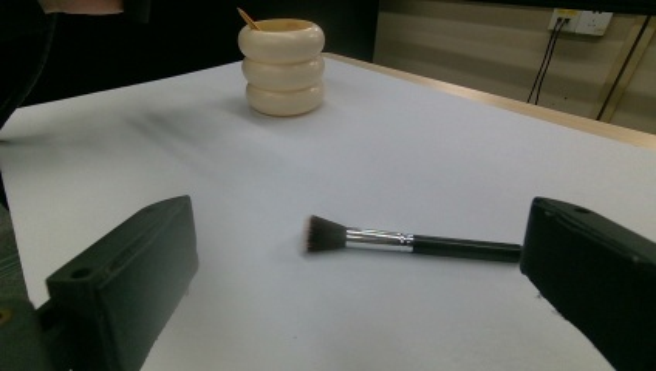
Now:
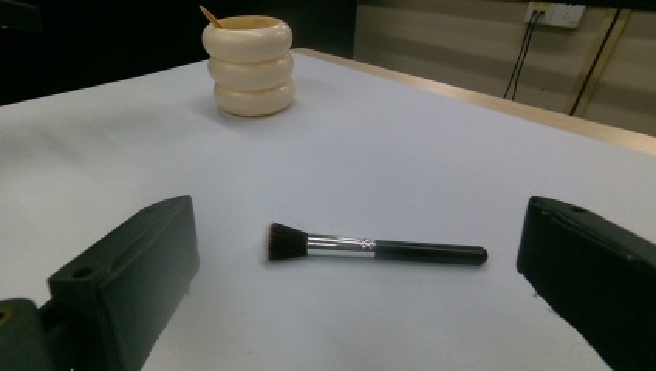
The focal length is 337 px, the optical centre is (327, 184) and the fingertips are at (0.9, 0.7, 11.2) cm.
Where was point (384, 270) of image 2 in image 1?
[420, 265]
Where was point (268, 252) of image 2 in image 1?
[307, 244]
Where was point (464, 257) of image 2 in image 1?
[502, 254]
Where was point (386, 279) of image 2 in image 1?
[421, 273]
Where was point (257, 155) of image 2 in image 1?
[290, 152]
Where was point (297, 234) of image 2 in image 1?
[337, 227]
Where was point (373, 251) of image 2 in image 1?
[411, 245]
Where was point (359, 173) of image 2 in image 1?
[391, 172]
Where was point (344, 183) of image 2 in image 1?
[377, 180]
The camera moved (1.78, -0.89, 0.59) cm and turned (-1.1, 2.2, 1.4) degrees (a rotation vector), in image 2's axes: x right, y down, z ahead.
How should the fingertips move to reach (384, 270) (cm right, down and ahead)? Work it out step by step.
In image 1: (420, 265)
Lens distortion: small
Corrected for the turn = (420, 265) rotated by (1.1, -2.2, -1.4) degrees = (408, 255)
Shift in x = 408 − 384 = 24 px
Pixels from centre = 408 − 327 = 81 px
Depth = (focal length × move right − pixels from centre × move ahead) ÷ shift = (337 × 1.78 − 81 × 0.59) ÷ 24 = (599.86 − 47.79) ÷ 24 = 552.07 ÷ 24 = 23.0 cm
Right of the camera = (x − centre x) × depth ÷ focal length = (384 − 327) × 23.0 ÷ 337 = 3.9 cm
Down from the camera = (y − centre y) × depth ÷ focal length = (270 − 184) × 23.0 ÷ 337 = 5.9 cm
From the fingertips = (right, down, depth) − fingertips = (3.9, 5.9, 23.0) − (0.9, 0.7, 11.2) = (3.0, 5.2, 11.8) cm
If I closed now, would that point be between the fingertips? no
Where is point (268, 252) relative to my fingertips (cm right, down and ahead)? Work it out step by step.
In image 1: (307, 244)
Lens distortion: small
Corrected for the turn = (307, 244) rotated by (1.1, -2.2, -1.4) degrees = (295, 238)
Shift in x = 295 − 268 = 27 px
Pixels from centre = 295 − 327 = -32 px
Depth = (focal length × move right − pixels from centre × move ahead) ÷ shift = (337 × 1.78 − (-32) × 0.59) ÷ 27 = (599.86 − (-18.88)) ÷ 27 = 618.74 ÷ 27 = 22.9 cm
Right of the camera = (x − centre x) × depth ÷ focal length = (268 − 327) × 22.9 ÷ 337 = -4.0 cm
Down from the camera = (y − centre y) × depth ÷ focal length = (252 − 184) × 22.9 ÷ 337 = 4.6 cm
From the fingertips = (right, down, depth) − fingertips = (-4.0, 4.6, 22.9) − (0.9, 0.7, 11.2) = (-4.9, 3.9, 11.7) cm
If I closed now, would that point be between the fingertips? no
